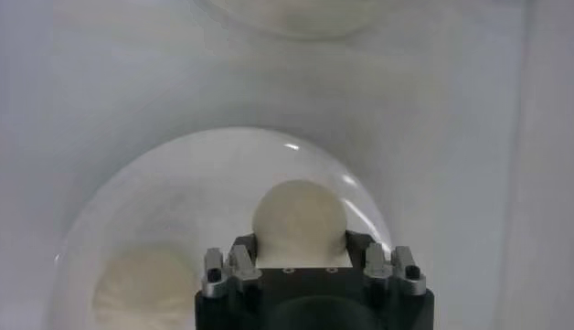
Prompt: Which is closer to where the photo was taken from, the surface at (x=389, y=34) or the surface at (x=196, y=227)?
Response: The surface at (x=196, y=227).

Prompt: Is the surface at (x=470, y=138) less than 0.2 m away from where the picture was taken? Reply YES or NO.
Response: NO.

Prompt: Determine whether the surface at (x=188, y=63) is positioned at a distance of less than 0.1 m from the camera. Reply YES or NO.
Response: NO.

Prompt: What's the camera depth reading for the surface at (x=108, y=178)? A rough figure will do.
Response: Approx. 0.26 m.

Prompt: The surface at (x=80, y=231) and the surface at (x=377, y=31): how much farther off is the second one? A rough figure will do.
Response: Approx. 0.07 m.

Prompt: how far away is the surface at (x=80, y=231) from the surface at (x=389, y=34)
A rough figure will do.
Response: Approx. 0.36 m.

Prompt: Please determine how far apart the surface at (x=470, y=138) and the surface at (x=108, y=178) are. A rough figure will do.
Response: Approx. 0.39 m.

